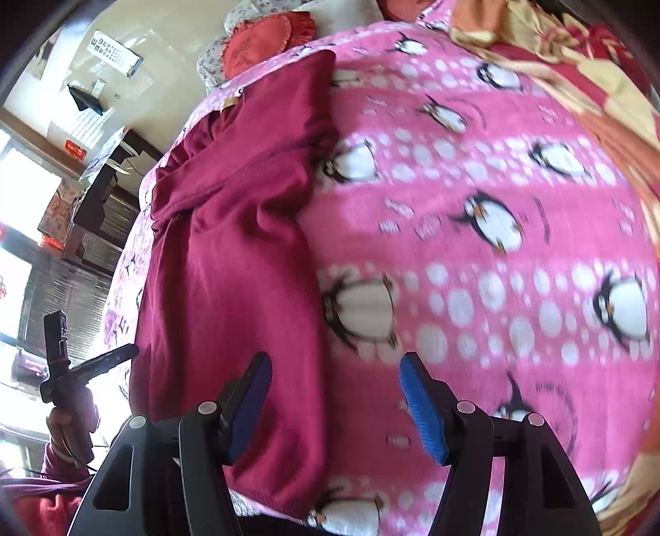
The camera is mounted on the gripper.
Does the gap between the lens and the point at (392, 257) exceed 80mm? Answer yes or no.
Yes
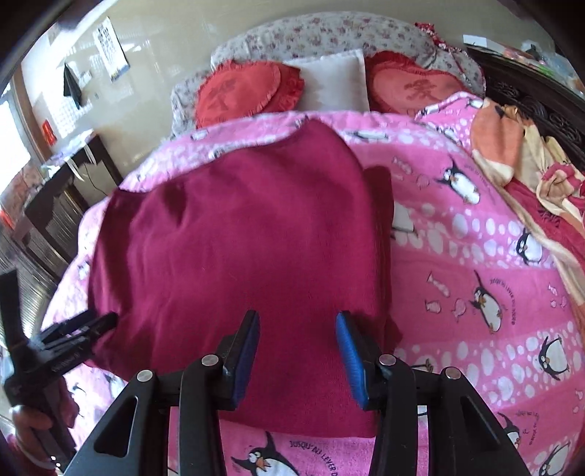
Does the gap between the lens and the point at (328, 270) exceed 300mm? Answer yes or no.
No
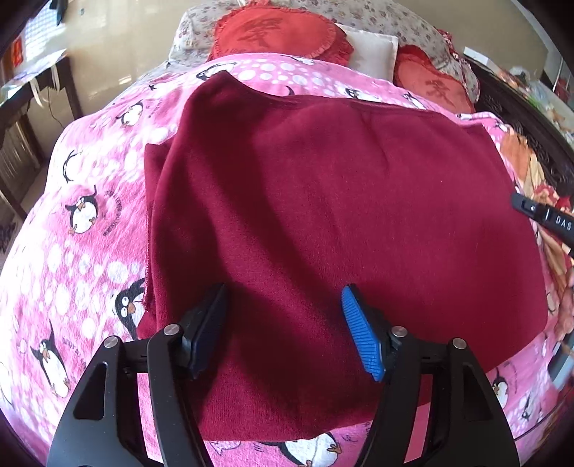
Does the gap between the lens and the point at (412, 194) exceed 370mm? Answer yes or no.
No
